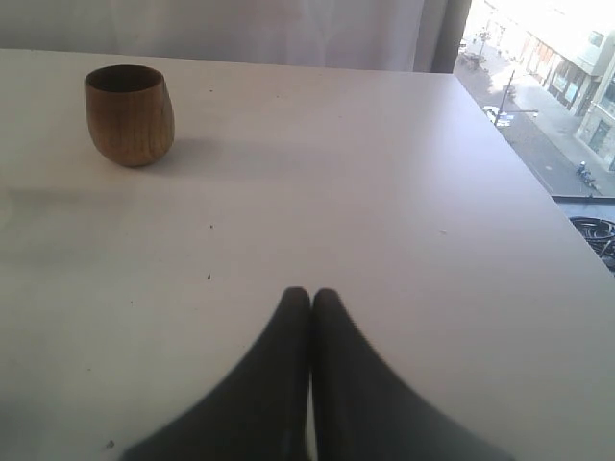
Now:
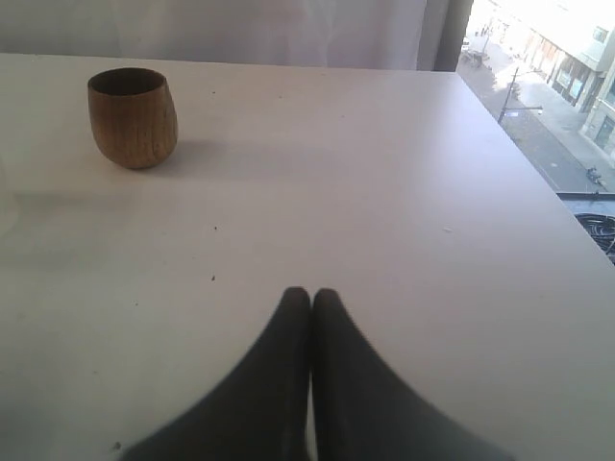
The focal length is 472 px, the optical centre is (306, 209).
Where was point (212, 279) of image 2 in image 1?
[208, 278]
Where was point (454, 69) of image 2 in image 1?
[451, 71]
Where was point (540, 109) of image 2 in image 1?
[535, 112]
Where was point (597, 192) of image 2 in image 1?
[591, 196]
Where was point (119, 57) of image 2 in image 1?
[116, 53]
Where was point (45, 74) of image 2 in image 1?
[41, 70]
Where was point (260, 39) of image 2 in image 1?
[258, 38]
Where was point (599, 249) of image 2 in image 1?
[593, 252]
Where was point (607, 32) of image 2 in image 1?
[603, 36]
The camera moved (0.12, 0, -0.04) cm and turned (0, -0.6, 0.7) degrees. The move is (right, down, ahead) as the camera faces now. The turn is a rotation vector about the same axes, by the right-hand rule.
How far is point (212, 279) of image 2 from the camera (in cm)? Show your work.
In image 1: (208, 278)
Lens distortion: small
Corrected for the turn = (208, 278) rotated by (0, 0.6, -0.7) degrees = (214, 279)
Parallax in x = 214 − 212 = 2 px, too small to triangulate
Depth ≈ 35.1 cm
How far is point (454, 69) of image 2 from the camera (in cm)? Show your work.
In image 1: (451, 71)
Lens distortion: small
Corrected for the turn = (451, 71) rotated by (0, 0.6, -0.7) degrees = (455, 69)
Parallax in x = 455 − 454 = 1 px, too small to triangulate
Depth ≈ 80.7 cm
